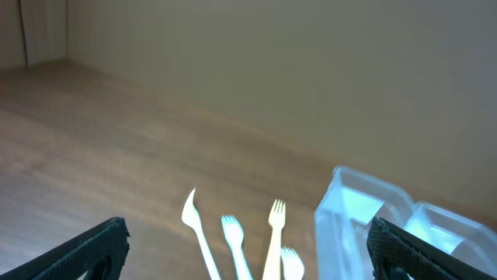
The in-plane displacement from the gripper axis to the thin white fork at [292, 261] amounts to 59 mm right and 222 mm down.
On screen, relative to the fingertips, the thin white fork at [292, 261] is lower.
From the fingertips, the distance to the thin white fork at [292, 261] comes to 280 mm.
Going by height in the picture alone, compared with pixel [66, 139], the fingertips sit lower.
